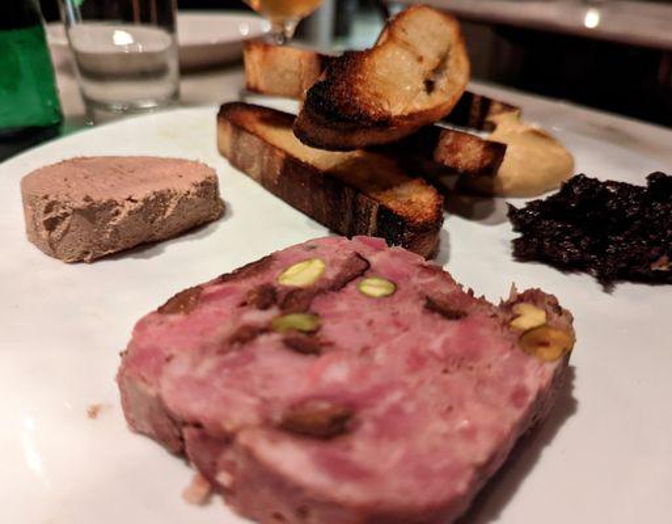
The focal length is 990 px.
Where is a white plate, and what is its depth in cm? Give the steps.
Location: (198, 37)
Edges: (49, 39), (269, 26)
Apparent size = √((269 - 49)² + (39 - 26)²) = 220 px
True size ≈ 17.0 cm
Distance from the camera = focal length · true size / apparent size = 990 · 17.0 / 220 = 76.5 cm
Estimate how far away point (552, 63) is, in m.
0.96
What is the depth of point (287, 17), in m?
0.69
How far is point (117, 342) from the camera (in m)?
0.41
